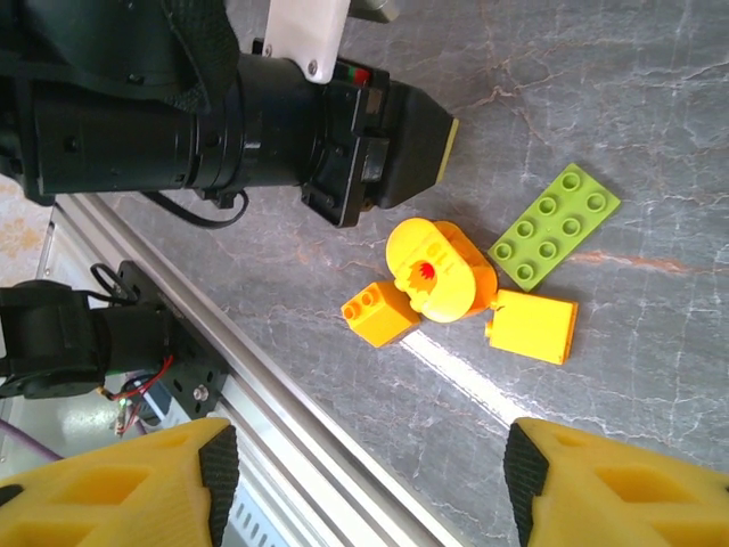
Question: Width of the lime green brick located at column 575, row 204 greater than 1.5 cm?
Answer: yep

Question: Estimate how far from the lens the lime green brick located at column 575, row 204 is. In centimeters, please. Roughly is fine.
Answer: approx. 22 cm

